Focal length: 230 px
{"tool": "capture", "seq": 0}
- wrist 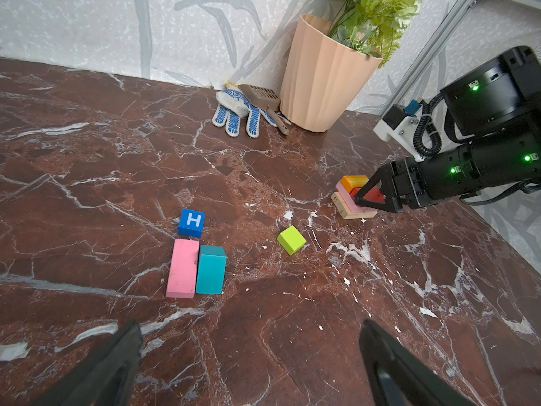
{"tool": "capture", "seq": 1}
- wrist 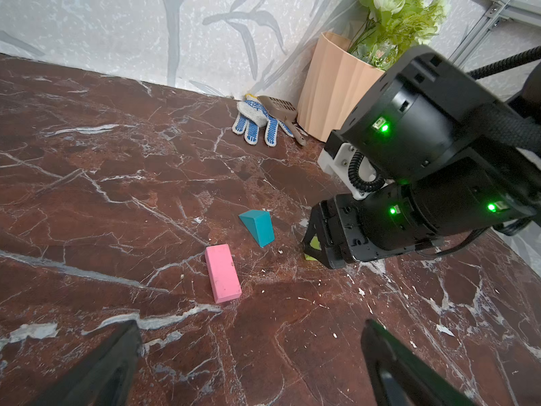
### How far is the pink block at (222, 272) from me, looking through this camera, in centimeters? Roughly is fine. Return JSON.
{"value_cm": 26}

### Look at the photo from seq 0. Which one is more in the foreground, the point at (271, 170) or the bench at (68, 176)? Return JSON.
{"value": "bench at (68, 176)"}

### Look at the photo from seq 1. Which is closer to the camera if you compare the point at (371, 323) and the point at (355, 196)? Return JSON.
{"value": "point at (371, 323)"}

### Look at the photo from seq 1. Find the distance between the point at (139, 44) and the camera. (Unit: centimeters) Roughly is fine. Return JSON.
{"value_cm": 47}

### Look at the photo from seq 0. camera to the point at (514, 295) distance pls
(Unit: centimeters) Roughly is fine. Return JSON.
{"value_cm": 47}

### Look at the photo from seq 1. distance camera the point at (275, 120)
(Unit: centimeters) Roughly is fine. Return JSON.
{"value_cm": 55}

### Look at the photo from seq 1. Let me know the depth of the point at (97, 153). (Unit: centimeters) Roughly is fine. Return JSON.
{"value_cm": 31}

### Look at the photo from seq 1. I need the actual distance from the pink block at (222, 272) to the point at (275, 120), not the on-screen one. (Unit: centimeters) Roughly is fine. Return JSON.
{"value_cm": 39}

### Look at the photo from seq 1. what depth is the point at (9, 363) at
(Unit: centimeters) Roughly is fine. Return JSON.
{"value_cm": 16}

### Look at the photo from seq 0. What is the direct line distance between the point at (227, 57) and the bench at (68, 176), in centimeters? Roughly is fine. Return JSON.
{"value_cm": 44}

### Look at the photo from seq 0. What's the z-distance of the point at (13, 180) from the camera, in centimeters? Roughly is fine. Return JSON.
{"value_cm": 25}

